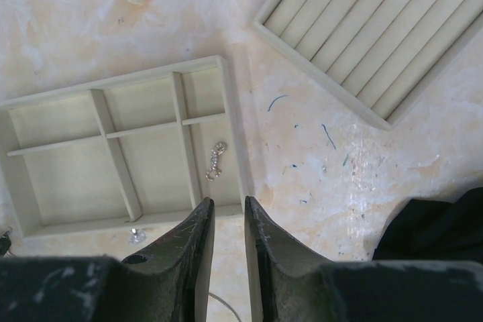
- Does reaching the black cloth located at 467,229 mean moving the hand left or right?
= right
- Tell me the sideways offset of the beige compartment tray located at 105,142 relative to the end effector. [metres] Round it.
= 0.11 to the left
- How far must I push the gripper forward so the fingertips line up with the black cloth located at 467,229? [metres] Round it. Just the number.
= 0.02
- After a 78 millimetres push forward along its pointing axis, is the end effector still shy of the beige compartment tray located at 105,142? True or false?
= true
